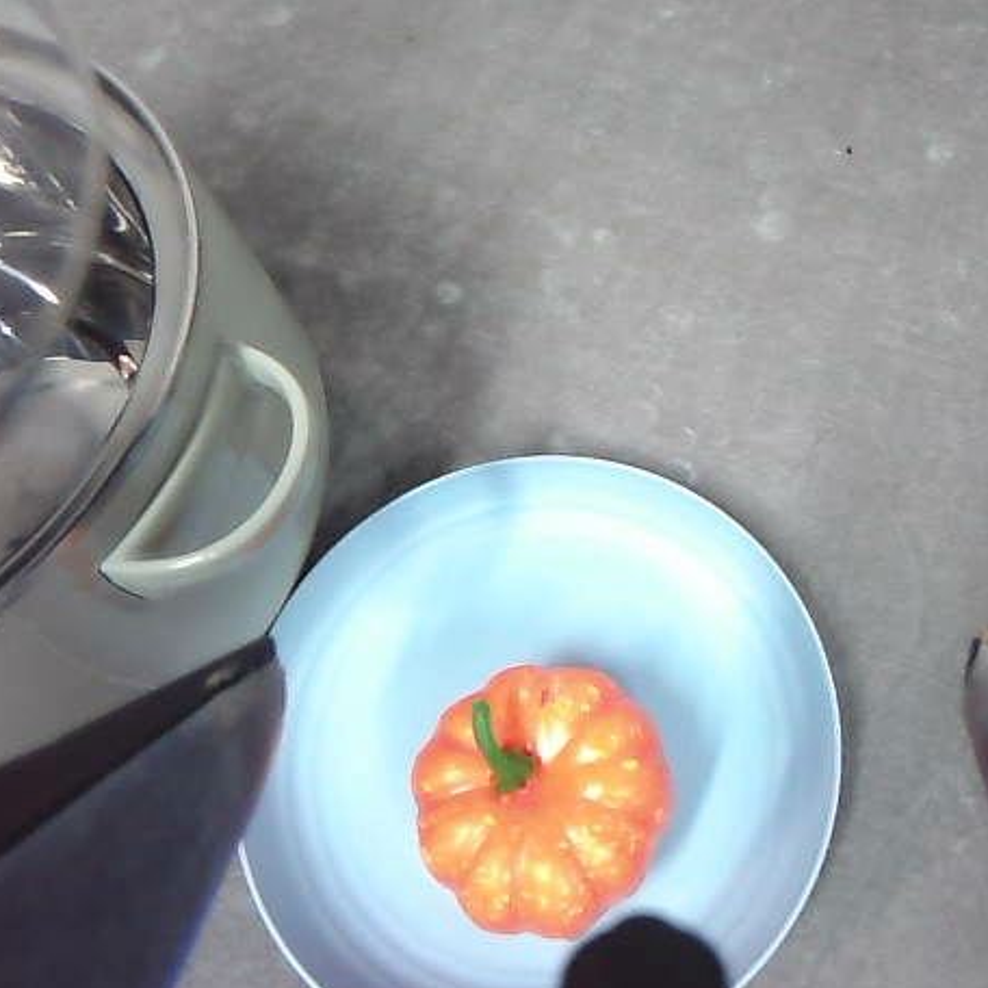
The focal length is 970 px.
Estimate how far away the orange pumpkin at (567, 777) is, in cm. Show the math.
True size ≈ 7.5 cm
Endpoints: (443, 880), (645, 713)
Size in the image = √((645 - 443)² + (880 - 713)²) = 262 px
Depth = focal length × true size / size in the image = 970 × 7.5 / 262 = 27.8 cm
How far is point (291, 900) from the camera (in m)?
0.313
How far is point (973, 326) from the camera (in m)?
0.411
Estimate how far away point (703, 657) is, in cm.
35.5
